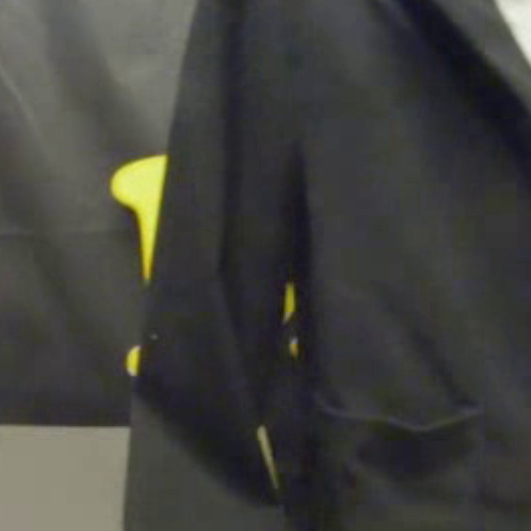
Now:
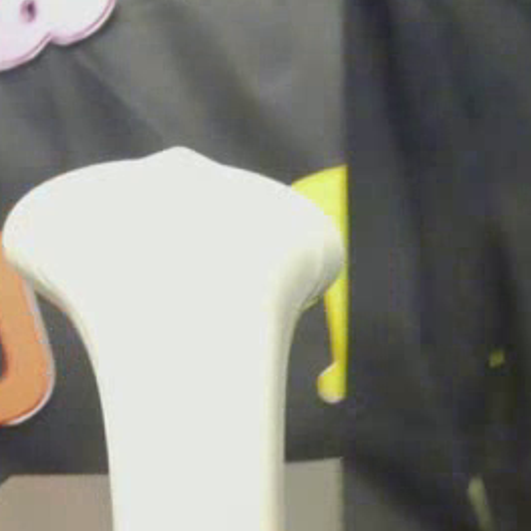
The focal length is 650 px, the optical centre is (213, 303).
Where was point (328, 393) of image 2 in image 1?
[131, 368]
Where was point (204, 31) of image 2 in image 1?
[82, 12]
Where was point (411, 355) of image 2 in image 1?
[210, 287]
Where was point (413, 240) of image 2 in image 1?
[222, 177]
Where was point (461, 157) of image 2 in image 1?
[278, 107]
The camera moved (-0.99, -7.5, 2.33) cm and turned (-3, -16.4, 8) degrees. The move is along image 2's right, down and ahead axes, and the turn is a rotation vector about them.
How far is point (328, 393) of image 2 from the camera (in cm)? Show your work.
Match in image 1: (131, 368)
Lens distortion: too large to triangulate
Depth by eye ≈ 73.0 cm
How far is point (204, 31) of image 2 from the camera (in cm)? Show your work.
Match in image 1: (82, 12)
Lens distortion: too large to triangulate
Depth by eye ≈ 70.6 cm
